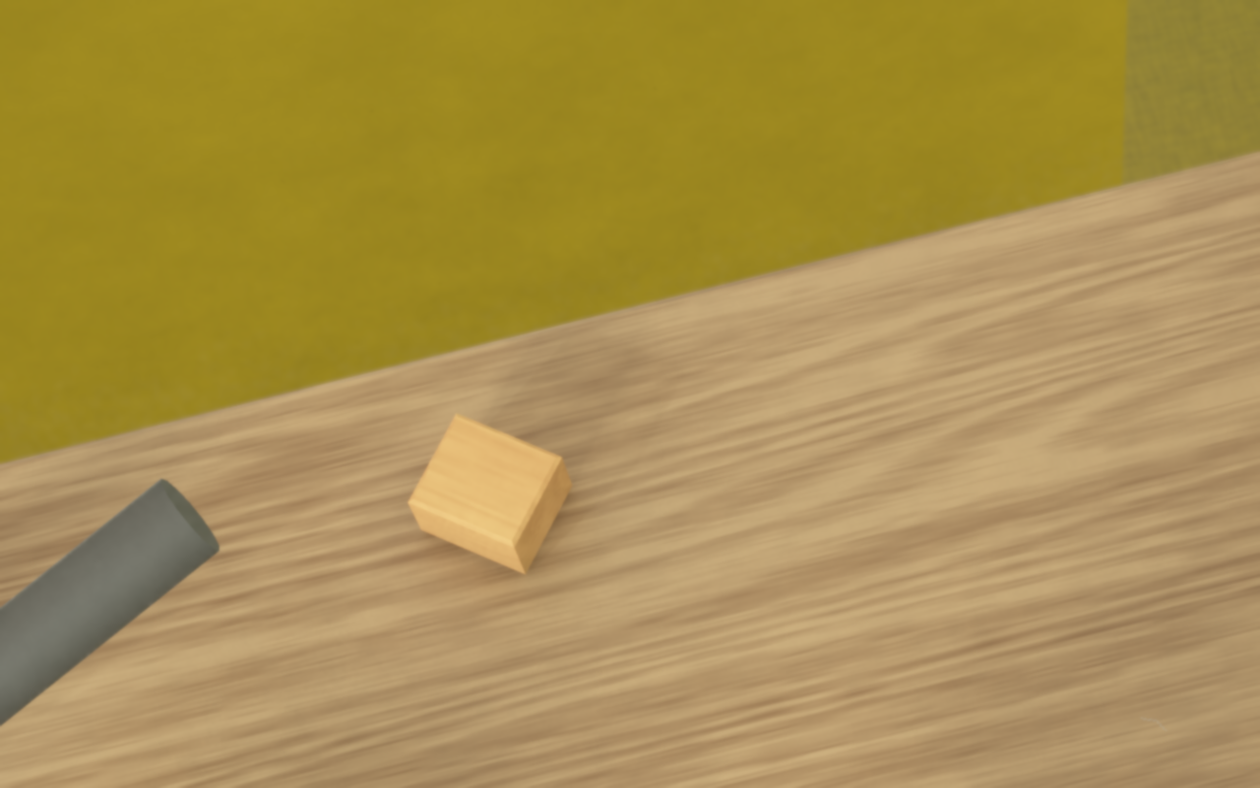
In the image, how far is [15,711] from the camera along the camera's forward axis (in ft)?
2.547

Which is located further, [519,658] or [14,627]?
[519,658]

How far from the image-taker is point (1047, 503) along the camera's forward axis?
32.30 inches

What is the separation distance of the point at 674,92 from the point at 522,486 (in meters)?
0.621

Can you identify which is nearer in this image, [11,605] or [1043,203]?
[11,605]

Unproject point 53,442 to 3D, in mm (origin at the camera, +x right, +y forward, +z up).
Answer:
(-280, 1592, -24)

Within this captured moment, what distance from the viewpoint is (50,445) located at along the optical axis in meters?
1.594

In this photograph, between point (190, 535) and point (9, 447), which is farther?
point (9, 447)

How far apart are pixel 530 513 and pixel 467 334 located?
771 millimetres

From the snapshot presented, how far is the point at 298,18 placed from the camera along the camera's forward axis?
4.277ft

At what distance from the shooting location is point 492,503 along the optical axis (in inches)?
32.14

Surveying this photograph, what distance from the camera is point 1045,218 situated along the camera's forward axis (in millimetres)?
853

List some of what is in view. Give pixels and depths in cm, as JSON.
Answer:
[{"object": "block", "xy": [490, 493], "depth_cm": 81.8}]

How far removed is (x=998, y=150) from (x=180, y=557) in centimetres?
82.3

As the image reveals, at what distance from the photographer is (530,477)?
818 mm

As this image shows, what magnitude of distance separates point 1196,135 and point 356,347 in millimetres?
511

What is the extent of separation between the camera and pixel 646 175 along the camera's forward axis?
58.22 inches

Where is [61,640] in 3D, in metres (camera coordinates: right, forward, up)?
(-0.133, 0.768, -0.058)
